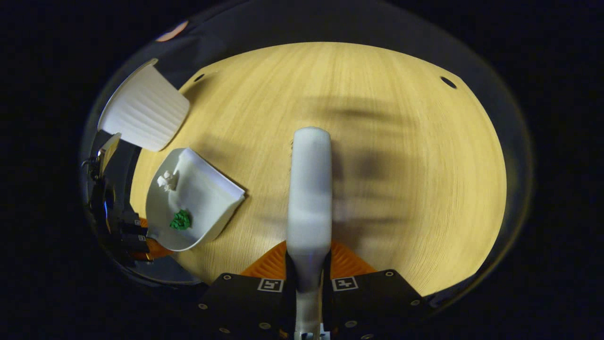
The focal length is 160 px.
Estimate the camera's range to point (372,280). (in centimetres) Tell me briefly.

Maybe 6.0 cm.

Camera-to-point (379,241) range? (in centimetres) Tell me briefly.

13.8 cm or so.

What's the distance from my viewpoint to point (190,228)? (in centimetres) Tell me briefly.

Its depth is about 18.2 cm.

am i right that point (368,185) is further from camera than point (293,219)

Yes.

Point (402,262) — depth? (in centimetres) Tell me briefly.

Looks like 12.2 cm.

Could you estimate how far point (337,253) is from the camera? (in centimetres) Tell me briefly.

I'd estimate 10.1 cm.

